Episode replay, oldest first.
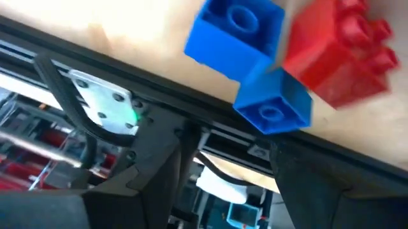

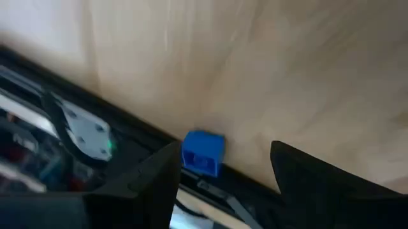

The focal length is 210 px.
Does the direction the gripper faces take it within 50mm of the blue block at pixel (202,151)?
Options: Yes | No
Yes
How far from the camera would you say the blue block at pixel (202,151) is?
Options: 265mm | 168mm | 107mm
168mm
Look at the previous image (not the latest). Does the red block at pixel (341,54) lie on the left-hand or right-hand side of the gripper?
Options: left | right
right
